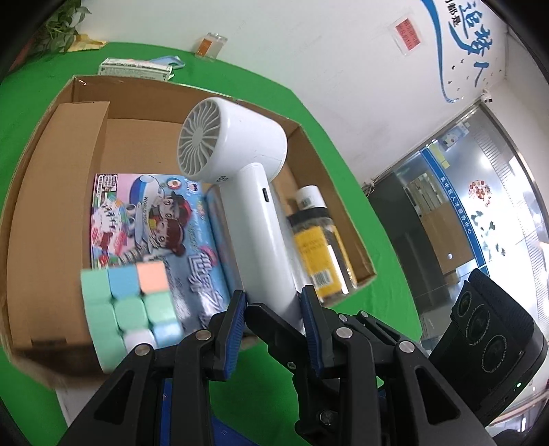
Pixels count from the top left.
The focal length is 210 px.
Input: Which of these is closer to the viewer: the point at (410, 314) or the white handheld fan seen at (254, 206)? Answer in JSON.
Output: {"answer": "white handheld fan seen at (254, 206)"}
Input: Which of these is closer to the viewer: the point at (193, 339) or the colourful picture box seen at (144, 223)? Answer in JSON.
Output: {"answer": "point at (193, 339)"}
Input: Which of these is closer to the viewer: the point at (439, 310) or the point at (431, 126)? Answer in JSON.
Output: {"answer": "point at (431, 126)"}
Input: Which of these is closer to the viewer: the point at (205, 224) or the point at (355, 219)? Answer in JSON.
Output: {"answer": "point at (205, 224)"}
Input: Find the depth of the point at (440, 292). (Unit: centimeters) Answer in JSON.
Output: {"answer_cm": 193.3}
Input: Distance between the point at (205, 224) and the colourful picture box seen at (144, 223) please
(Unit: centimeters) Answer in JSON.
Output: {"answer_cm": 6.5}
